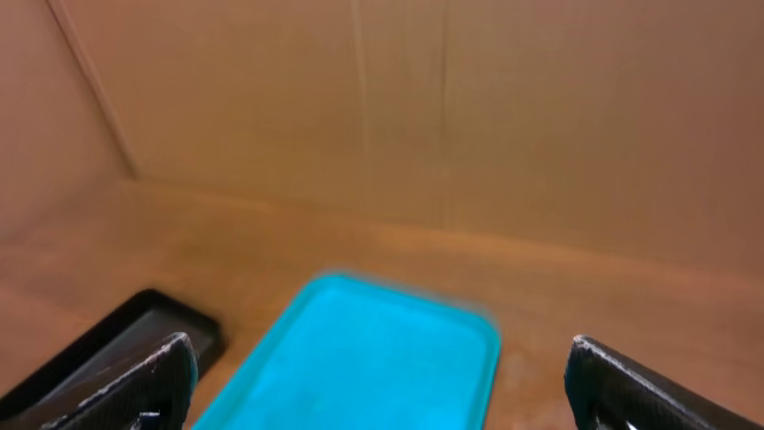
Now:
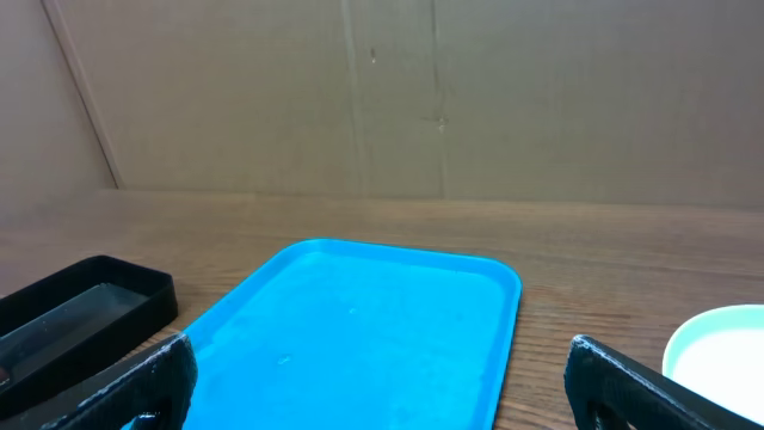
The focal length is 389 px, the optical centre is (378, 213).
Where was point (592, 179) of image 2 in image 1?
[571, 228]
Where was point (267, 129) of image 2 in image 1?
[281, 150]
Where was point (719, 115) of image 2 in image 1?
[682, 193]
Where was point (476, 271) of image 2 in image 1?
[466, 324]
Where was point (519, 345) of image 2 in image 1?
[493, 402]
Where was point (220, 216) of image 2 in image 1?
[240, 231]
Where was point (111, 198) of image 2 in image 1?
[130, 194]
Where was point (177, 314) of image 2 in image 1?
[223, 351]
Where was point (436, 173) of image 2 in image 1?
[436, 206]
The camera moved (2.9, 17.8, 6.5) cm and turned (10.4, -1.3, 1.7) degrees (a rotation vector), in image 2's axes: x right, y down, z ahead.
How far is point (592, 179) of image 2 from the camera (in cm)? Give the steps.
Same point in image 1: (571, 228)
Lens distortion: small
Without the rotation = (571, 228) rotated by (-10.4, 1.3, -1.7) degrees = (588, 294)
Parallax in y = 294 - 179 = 115 px
Pixels from centre = 294 - 213 = 81 px
Depth = (focal length · move down - pixels from centre · move ahead) / parallax = (389 · 17.8 - 81 · 6.5) / 115 = (6924.2 - 526.5) / 115 = 6397.7 / 115 = 55.6 cm
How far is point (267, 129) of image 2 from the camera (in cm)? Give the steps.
Same point in image 1: (281, 150)
Lens distortion: small
Without the rotation = (281, 150) rotated by (-10.4, 1.3, -1.7) degrees = (291, 224)
Parallax in y = 224 - 129 = 95 px
Pixels from centre = 224 - 213 = 11 px
Depth = (focal length · move down - pixels from centre · move ahead) / parallax = (389 · 17.8 - 11 · 6.5) / 95 = (6924.2 - 71.5) / 95 = 6852.7 / 95 = 72.1 cm
